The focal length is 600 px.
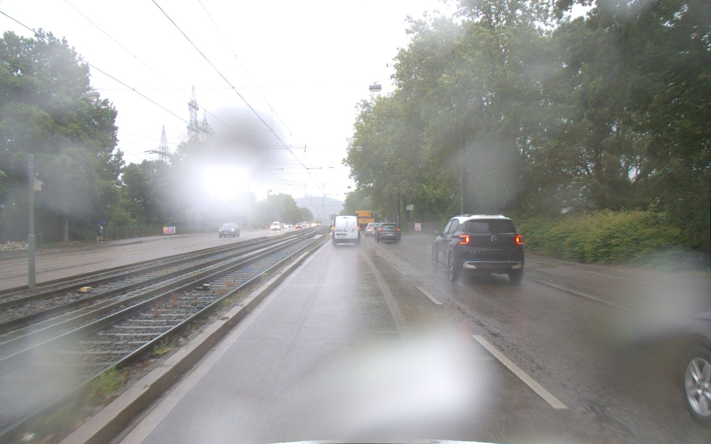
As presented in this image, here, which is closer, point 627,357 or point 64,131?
point 627,357

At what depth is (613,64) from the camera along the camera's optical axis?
1181 cm

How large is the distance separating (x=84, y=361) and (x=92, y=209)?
49221 mm

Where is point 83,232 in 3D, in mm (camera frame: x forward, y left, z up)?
(50555, 23477, -1178)

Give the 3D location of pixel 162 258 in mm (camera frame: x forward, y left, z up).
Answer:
(26804, 8896, -1728)

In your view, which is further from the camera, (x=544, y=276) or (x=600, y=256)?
(x=600, y=256)

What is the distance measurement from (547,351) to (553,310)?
329 centimetres

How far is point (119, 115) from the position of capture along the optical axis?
5184 cm

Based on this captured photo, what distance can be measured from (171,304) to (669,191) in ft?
44.1

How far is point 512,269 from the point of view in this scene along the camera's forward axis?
45.0 ft

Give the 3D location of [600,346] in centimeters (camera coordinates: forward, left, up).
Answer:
(745, -298, -152)

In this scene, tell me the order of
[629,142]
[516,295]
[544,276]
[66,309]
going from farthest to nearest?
[629,142], [544,276], [516,295], [66,309]

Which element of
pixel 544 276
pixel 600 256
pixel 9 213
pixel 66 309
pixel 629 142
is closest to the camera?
pixel 66 309

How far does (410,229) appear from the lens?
248ft

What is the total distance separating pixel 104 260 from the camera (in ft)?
95.7

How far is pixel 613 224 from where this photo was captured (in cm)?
2082

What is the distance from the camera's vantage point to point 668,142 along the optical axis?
1847 cm

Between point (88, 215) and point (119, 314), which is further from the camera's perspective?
point (88, 215)

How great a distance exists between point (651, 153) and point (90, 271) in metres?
19.7

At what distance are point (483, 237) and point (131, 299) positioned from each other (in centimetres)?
799

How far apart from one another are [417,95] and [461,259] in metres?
35.6

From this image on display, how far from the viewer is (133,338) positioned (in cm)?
960

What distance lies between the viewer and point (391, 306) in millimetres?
10767
